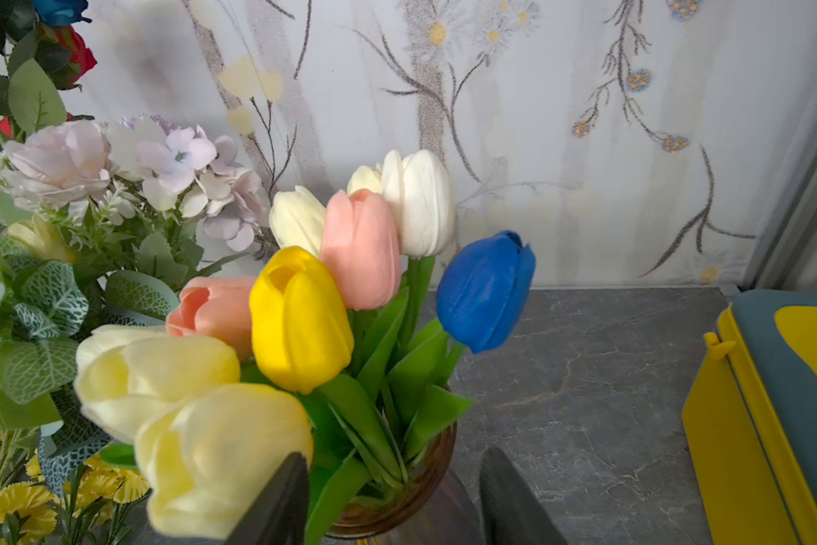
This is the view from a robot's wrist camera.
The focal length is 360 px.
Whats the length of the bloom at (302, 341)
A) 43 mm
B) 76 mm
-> A) 43 mm
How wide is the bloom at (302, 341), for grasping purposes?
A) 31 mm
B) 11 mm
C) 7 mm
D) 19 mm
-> A) 31 mm
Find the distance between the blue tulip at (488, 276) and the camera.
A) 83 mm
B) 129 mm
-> B) 129 mm
